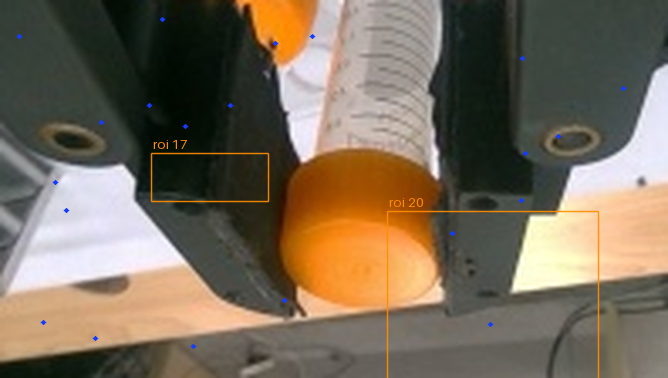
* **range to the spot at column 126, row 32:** 0.078 metres.
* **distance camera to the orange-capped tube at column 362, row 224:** 0.089 metres.
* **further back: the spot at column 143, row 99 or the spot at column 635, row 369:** The spot at column 635, row 369.
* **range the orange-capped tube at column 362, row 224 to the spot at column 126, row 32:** 0.033 metres.
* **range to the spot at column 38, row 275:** 0.464 metres.
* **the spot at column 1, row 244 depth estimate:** 0.355 metres.
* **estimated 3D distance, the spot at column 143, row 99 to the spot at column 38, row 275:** 0.421 metres.
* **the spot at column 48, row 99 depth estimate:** 0.070 metres.
